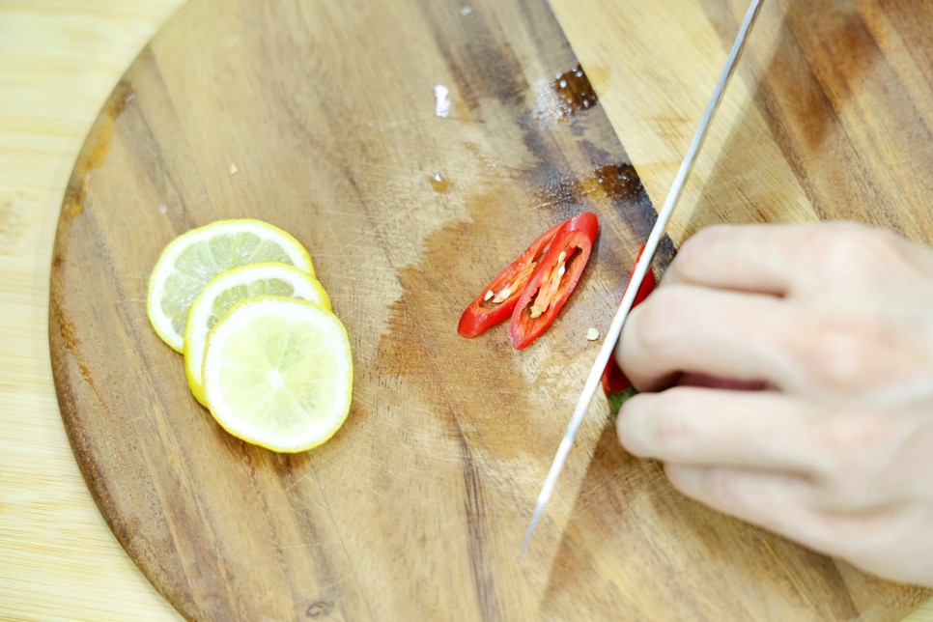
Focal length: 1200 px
Q: how long the lemon slice located at x=210, y=263 in real life
(A) 36 millimetres
(B) 52 millimetres
A: (B) 52 millimetres
Q: Give me the depth of the lemon slice located at x=210, y=263.
(A) 275 millimetres
(B) 403 millimetres
(C) 127 millimetres
(D) 187 millimetres
A: (B) 403 millimetres
